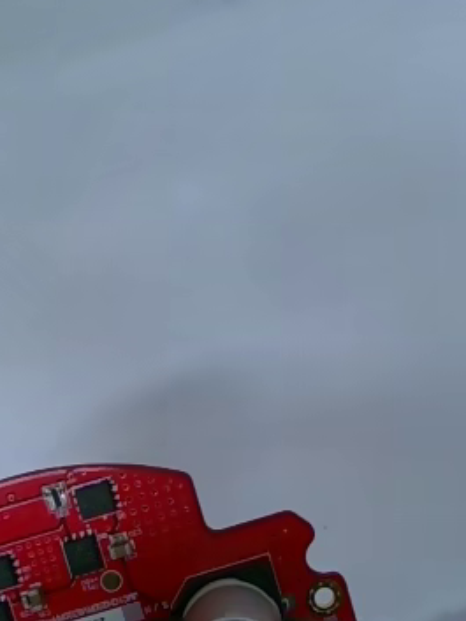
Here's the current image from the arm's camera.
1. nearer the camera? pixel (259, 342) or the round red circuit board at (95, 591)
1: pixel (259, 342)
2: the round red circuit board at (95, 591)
2
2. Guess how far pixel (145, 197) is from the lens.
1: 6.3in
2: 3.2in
1
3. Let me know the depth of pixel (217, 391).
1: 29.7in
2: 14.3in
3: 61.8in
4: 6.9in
4
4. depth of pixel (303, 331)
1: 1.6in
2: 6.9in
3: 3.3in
2
